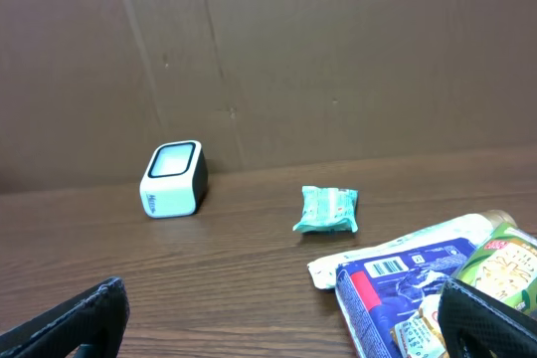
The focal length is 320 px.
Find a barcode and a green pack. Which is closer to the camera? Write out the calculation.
Barcode: at (387, 267), depth: about 27.2 cm
Green pack: at (517, 269), depth: about 19.7 cm
Comparison: 19.7 < 27.2
Answer: green pack
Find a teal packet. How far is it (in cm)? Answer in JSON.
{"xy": [329, 202], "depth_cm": 45.0}
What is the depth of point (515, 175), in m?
0.481
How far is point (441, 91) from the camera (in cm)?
55.2
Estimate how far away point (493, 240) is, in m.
0.230
